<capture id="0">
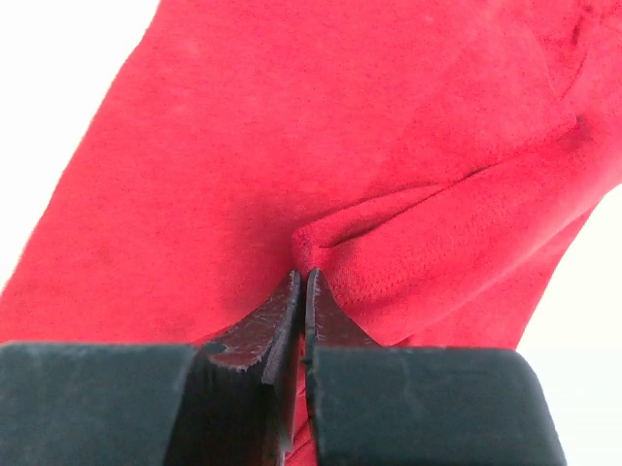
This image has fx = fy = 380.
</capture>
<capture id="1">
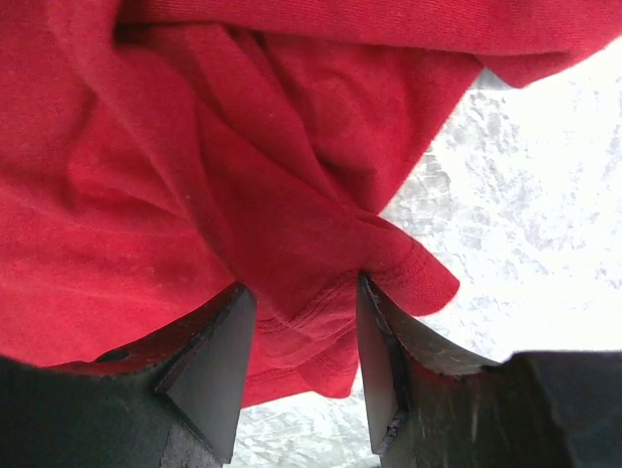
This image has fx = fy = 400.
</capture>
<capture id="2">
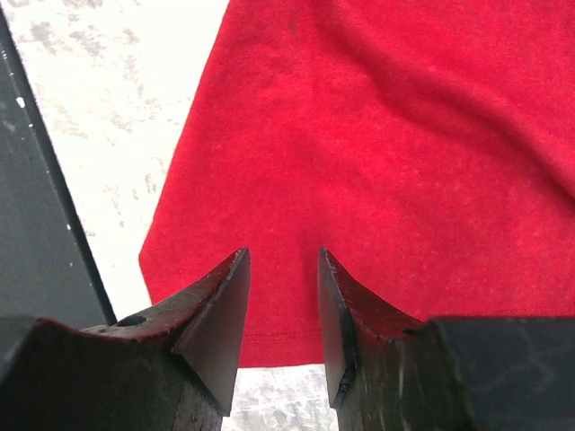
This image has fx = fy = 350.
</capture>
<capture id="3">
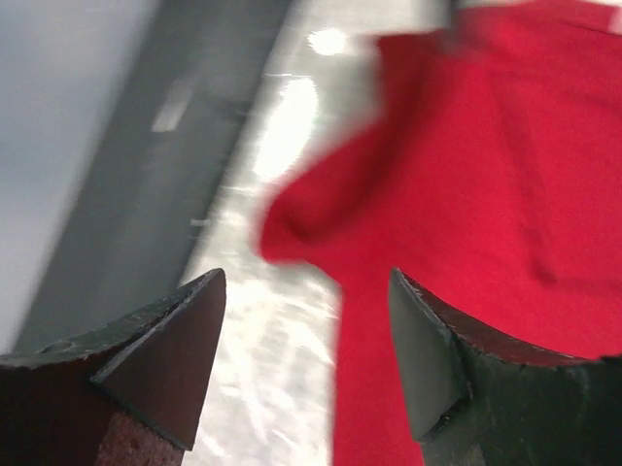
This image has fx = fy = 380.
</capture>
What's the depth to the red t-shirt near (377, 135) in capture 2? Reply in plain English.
Looks like 197 mm.

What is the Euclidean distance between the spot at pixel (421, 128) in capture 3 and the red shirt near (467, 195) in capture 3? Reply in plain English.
Around 68 mm.

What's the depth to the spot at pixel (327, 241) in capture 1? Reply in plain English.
That's 144 mm.

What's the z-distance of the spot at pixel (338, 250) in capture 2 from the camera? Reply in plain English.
It's roughly 220 mm from the lens.

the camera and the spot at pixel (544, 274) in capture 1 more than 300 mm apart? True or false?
false

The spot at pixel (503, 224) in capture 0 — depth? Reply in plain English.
About 185 mm from the camera.

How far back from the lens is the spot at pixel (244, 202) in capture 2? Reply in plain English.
213 mm or so.

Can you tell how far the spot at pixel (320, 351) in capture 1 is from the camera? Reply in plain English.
Approximately 195 mm.

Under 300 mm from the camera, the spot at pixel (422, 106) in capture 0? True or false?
true

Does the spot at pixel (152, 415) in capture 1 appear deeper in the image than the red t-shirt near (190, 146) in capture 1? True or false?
false

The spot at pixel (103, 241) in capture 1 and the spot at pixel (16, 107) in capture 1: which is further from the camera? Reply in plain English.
Probably the spot at pixel (103, 241) in capture 1.

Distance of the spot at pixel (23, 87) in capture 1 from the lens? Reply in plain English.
Roughly 122 mm from the viewpoint.

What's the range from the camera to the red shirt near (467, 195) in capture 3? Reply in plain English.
Maybe 323 mm.

